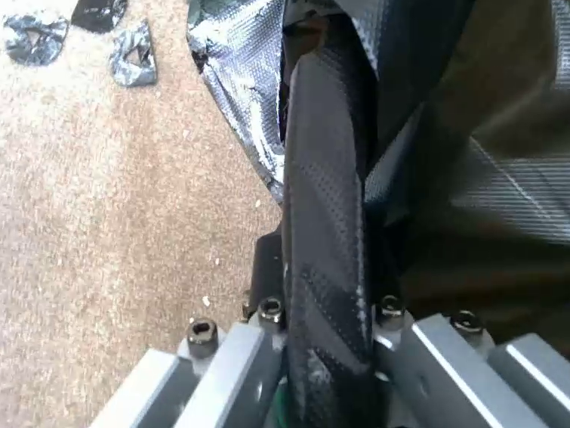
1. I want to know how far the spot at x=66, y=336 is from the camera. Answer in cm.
The depth is 32.3 centimetres.
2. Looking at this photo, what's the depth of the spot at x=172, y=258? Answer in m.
0.345 metres.
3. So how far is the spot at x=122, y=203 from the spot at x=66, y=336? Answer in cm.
Just about 9.9 centimetres.
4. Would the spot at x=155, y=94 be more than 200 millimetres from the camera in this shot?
yes
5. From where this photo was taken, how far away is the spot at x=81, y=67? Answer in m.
The depth is 0.376 metres.
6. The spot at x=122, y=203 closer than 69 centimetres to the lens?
yes
